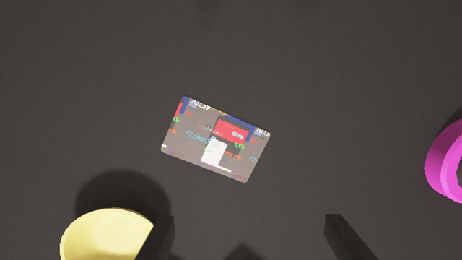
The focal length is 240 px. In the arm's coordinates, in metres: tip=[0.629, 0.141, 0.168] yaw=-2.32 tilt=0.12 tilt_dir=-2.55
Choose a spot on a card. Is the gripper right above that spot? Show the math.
Card: pixel (214, 140)
Where the gripper would land: (225, 145)
Offset right in the picture ≈ -0.010 m
Offset up in the picture ≈ 0.005 m
Picture right, in the arm's axes = (cos(yaw), sin(yaw)) = (cos(-2.32), sin(-2.32)) = (-0.681, -0.732)
Picture up, in the arm's axes = (-sin(yaw), cos(yaw)) = (0.732, -0.681)
Move = offset right · picture right + offset up · picture up = -0.010 · (-0.681, -0.732) + 0.005 · (0.732, -0.681) = (0.010, 0.004) m
Target = tip + move = (0.629, 0.141) + (0.010, 0.004) = (0.639, 0.145) m
Length of the move = √(0.010² + 0.004²) = 0.011 m
Lined up (within 0.02 m)? 0.011 < 0.02, so yes
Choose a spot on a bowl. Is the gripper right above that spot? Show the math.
Bowl: pixel (105, 235)
Where the gripper would land: (225, 145)
Offset right in the picture ≈ -0.114 m
Offset up in the picture ≈ -0.083 m
Picture right, in the arm's axes = (cos(yaw), sin(yaw)) = (cos(-2.32), sin(-2.32)) = (-0.681, -0.732)
Picture up, in the arm's axes = (-sin(yaw), cos(yaw)) = (0.732, -0.681)
Move = offset right · picture right + offset up · picture up = -0.114 · (-0.681, -0.732) + (-0.083) · (0.732, -0.681) = (0.017, 0.140) m
Target = tip + move = (0.629, 0.141) + (0.017, 0.140) = (0.646, 0.281) m
Length of the move = √(0.017² + 0.140²) = 0.141 m
Lined up (within 0.02 m)? 0.141 ≥ 0.02, so no
